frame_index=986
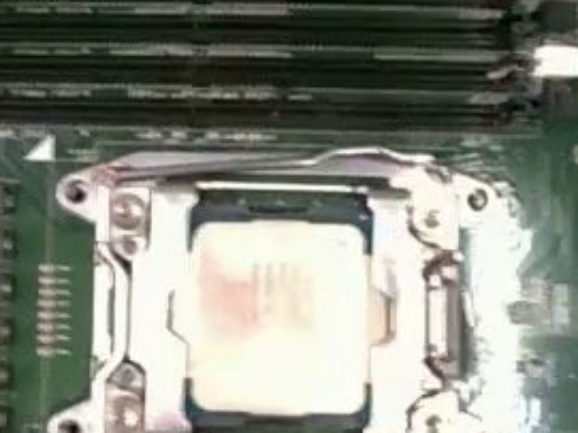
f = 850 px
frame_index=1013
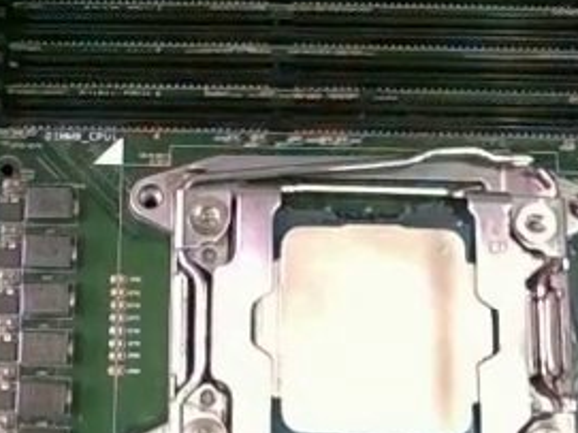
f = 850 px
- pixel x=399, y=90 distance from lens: 19.7 cm.
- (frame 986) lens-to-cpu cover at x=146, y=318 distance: 19.0 cm.
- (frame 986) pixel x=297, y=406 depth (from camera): 19.2 cm.
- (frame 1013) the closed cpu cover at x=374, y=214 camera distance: 18.8 cm.
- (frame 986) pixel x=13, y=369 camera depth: 19.0 cm.
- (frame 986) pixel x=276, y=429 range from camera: 19.4 cm.
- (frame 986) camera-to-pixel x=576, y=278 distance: 21.2 cm.
